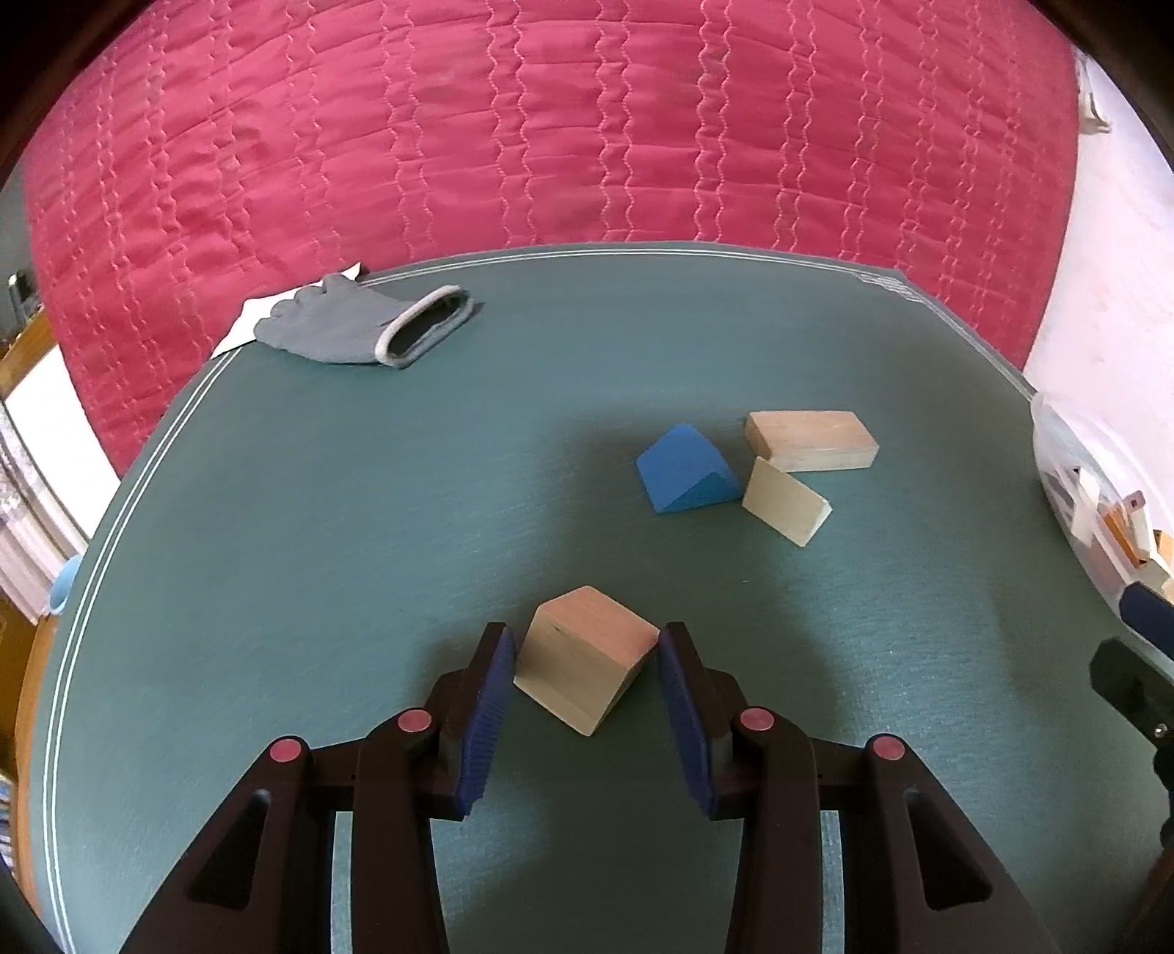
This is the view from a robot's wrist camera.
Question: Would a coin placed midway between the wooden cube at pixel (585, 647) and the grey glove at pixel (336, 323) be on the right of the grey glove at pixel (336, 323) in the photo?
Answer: yes

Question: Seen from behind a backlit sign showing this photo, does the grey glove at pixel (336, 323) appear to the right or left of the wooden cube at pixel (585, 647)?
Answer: right

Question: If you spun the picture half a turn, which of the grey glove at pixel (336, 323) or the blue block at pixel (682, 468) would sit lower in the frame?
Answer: the grey glove

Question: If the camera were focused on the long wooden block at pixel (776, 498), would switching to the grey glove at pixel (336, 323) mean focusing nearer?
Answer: no

